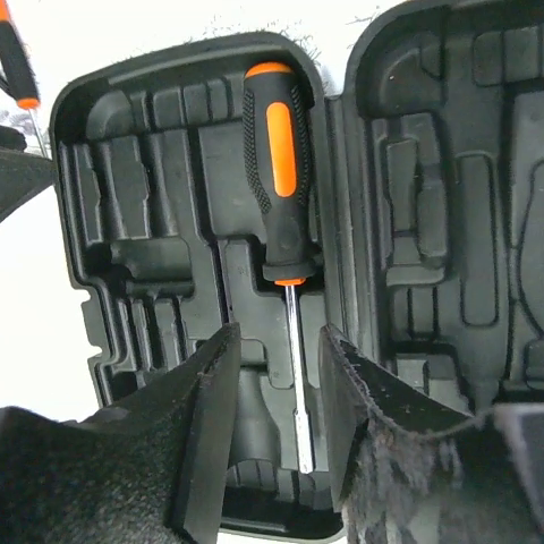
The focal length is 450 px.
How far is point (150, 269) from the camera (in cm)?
23.8
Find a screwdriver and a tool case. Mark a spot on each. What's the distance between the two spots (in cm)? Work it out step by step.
Screwdriver: at (278, 152), depth ≈ 18.9 cm
Tool case: at (474, 210), depth ≈ 18.8 cm
Offset in the image plane ≈ 8.7 cm
Depth offset = 18.9 − 18.8 = 0.1 cm
Total distance = √(offset in the image plane² + depth offset²) = √(8.7² + 0.1²) = 8.7 cm
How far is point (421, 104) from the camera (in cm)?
18.9
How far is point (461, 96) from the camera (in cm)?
18.2
